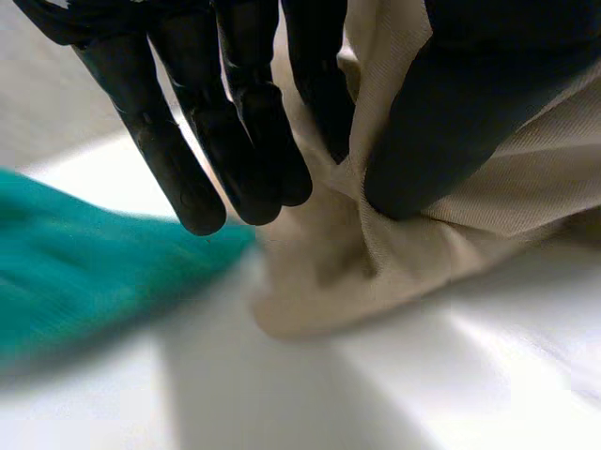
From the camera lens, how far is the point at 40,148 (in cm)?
57.4

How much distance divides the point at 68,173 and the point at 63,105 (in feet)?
0.442

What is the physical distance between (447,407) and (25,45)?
677mm

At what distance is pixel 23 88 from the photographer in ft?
1.765

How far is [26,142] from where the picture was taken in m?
0.562

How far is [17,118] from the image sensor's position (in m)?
0.546

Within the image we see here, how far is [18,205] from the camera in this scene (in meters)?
0.277

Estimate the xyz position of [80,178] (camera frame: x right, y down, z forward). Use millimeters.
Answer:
(-297, -67, 492)

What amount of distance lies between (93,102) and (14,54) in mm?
110

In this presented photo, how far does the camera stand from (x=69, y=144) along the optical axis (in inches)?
23.27

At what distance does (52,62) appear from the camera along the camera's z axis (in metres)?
0.545

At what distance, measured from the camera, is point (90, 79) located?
0.577 metres

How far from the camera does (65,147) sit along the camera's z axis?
23.21 inches

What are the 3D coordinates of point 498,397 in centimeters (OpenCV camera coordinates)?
(9.7, 8.3, 18.0)

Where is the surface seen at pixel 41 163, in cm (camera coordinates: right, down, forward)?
(-41.2, -10.3, 57.9)
